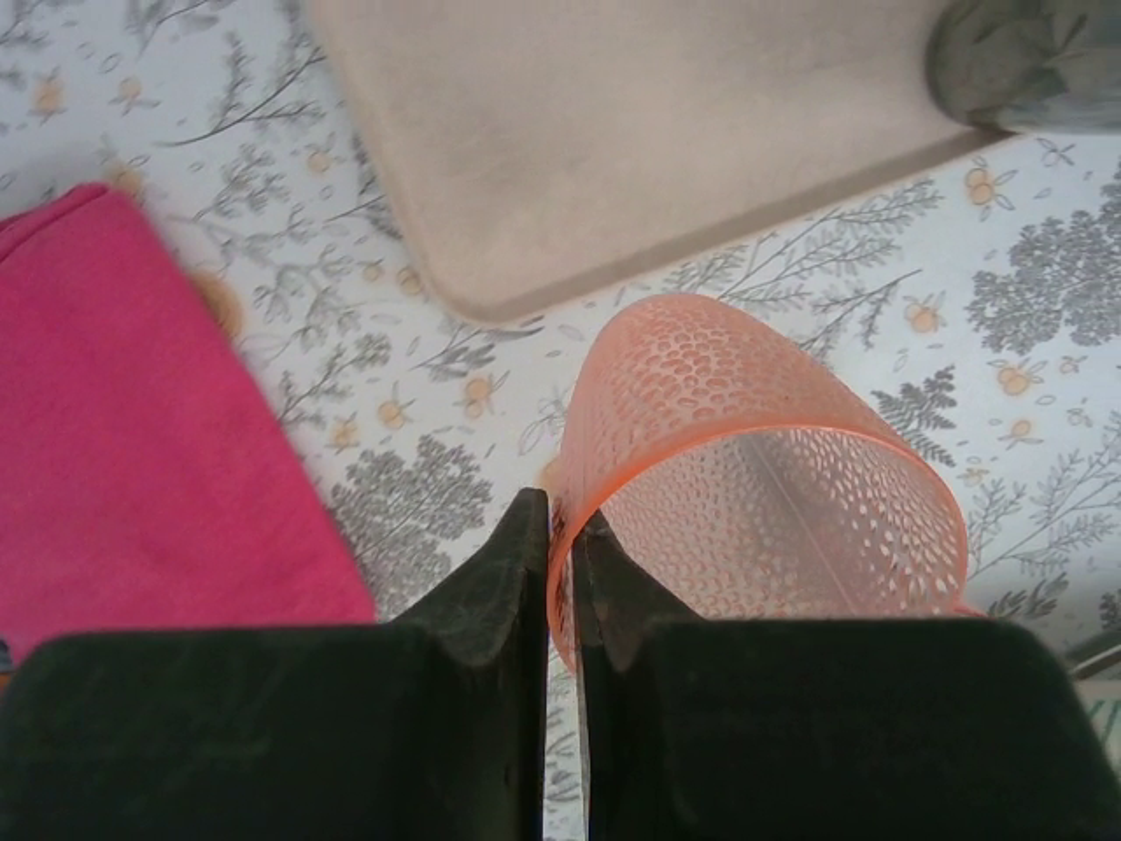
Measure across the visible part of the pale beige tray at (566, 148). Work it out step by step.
Physical size ≈ 25.6 cm
Edge pixels: (375, 161), (943, 161)
Apparent size = 943 - 375 = 568 px
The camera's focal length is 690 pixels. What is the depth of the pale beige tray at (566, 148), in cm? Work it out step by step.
Depth = focal length × physical size / apparent size = 690 × 25.6 / 568 = 31.1 cm
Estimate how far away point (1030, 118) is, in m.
0.25
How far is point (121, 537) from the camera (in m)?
0.34
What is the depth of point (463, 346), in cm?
34.2
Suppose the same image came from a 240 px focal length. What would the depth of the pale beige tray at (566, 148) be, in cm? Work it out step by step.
Depth = focal length × physical size / apparent size = 240 × 25.6 / 568 = 10.8 cm
